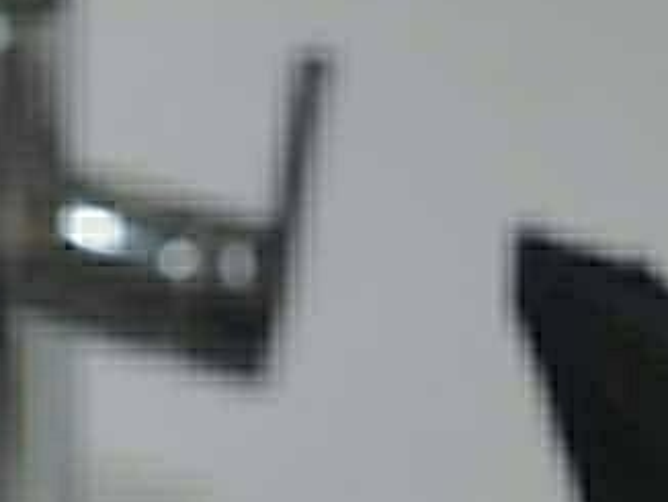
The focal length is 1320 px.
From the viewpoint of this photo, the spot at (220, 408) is 47.4 cm away.
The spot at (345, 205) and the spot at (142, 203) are 27.2 cm apart.
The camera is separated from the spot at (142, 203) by 27.7 cm.
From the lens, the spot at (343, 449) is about 47.0 cm away.
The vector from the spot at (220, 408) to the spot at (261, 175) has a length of 12.0 cm.
